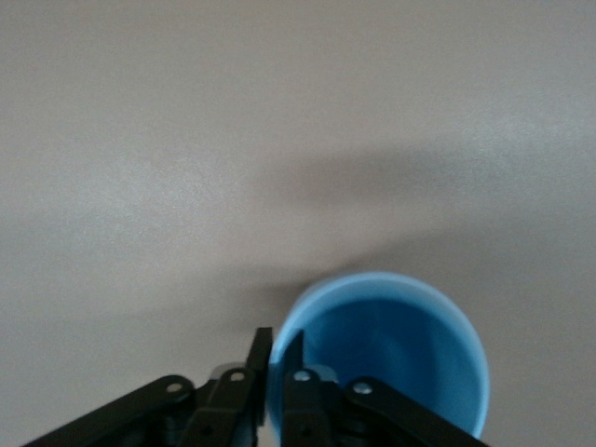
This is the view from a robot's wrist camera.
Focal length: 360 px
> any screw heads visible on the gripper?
Yes, there are a few round screw heads on the black gripper parts.
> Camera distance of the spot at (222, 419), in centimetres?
About 9.3 cm.
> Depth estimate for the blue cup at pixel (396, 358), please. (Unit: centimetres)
About 19.2 cm.
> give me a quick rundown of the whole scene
A black two-fingered gripper reaches in from the bottom edge and is at the rim of a light blue cup, with the cup's open end facing the camera. Behind it is a plain pale grey surface with soft shadows, and no other objects are in view.
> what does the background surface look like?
It's a plain, smooth light grey surface with a slight sheen and some soft shadows.
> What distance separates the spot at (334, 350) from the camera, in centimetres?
About 20.7 cm.
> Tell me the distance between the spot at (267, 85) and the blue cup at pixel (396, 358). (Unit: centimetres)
About 16.8 cm.
